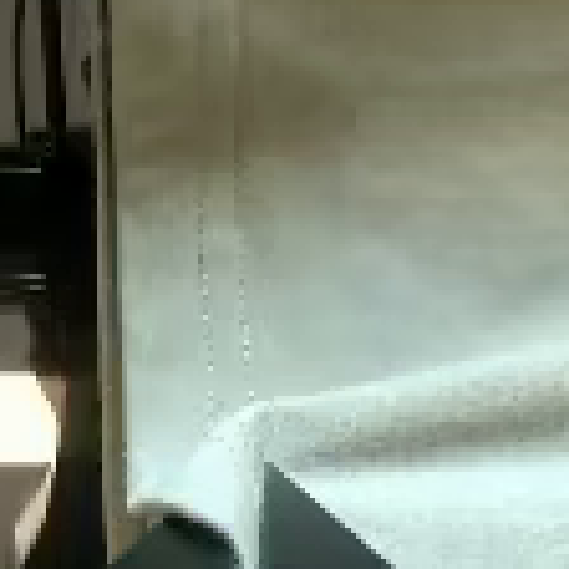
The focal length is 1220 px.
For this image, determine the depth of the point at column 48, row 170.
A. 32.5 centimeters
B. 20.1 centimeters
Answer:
B. 20.1 centimeters
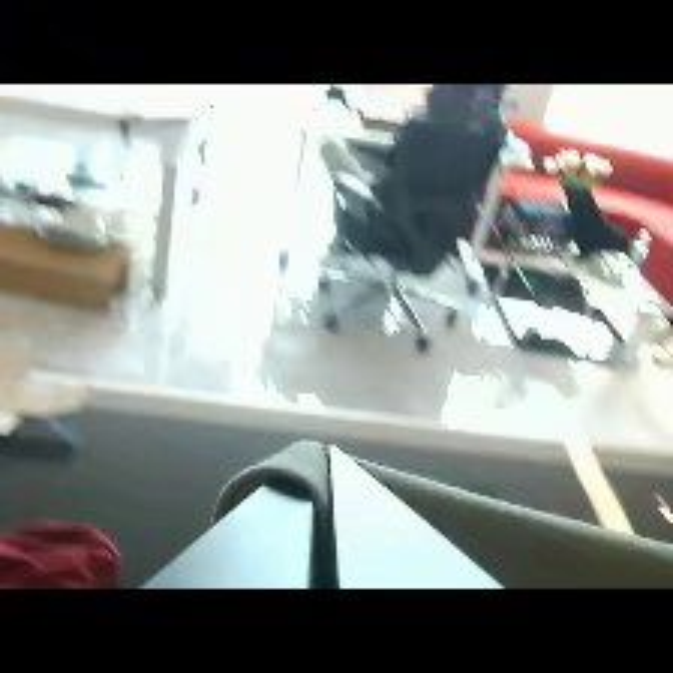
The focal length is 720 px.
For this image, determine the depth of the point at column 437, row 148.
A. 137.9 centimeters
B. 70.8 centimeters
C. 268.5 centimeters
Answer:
C. 268.5 centimeters
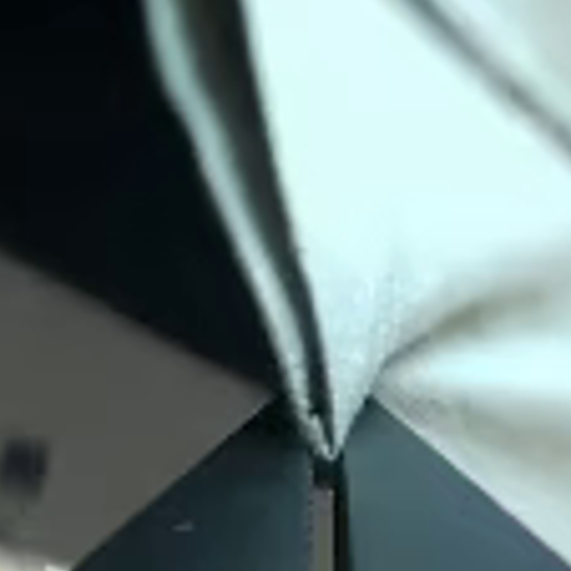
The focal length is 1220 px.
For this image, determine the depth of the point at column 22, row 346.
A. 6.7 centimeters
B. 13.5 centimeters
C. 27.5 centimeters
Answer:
C. 27.5 centimeters
